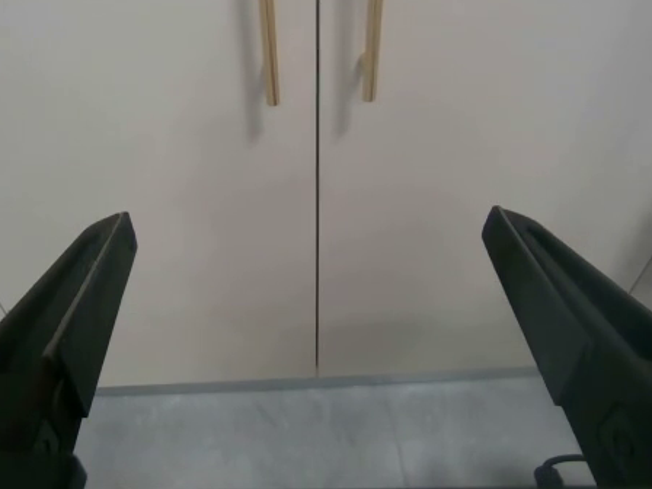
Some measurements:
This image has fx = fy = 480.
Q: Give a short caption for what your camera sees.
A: Gripper facing closed white cabinet doors
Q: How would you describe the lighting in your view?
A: Soft and rather dim, with faint shadows
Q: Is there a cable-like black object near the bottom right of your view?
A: Yes, a dark cable-like object is at the bottom right.
Q: What's the range from the camera to the point located at (322,431)? Tell me briefly.
A: 74.3 cm.
Q: What is the distance between the camera and point (38,246)? Tell me briefly.
A: Around 54.7 cm.
Q: Find the real distance, not the image one, between the point located at (322,431) and point (643,178). Tell me briefly.
A: 54.7 cm or so.
